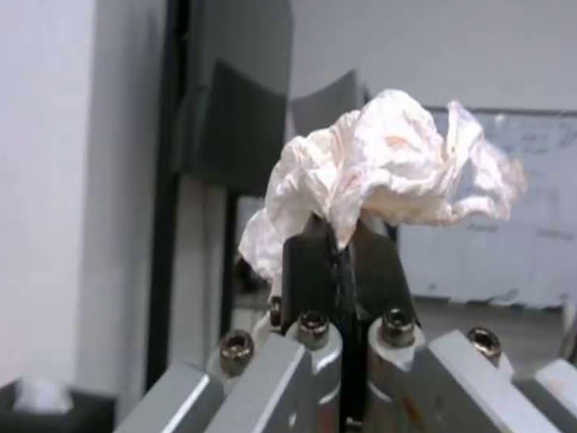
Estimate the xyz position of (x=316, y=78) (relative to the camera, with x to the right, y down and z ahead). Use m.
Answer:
(0.203, -0.727, 2.702)

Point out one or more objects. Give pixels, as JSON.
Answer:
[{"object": "tissue", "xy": [383, 173]}]

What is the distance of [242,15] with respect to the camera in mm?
892

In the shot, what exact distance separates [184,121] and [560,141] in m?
2.579

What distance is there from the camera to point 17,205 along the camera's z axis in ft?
2.380

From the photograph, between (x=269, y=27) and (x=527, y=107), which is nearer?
(x=269, y=27)

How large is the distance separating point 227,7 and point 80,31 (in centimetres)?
27.6

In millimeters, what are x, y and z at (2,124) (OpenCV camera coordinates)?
(-535, -129, 732)

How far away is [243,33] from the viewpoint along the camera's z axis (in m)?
0.911

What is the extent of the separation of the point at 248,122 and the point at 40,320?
566mm

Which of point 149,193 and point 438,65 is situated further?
point 438,65

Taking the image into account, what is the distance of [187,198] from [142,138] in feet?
0.636

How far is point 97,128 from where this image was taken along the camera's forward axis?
0.720 m

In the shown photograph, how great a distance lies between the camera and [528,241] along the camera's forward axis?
2.444m

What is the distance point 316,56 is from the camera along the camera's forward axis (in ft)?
8.853

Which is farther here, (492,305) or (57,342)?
(492,305)

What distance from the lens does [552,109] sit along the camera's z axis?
8.022 feet

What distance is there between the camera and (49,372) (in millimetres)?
707
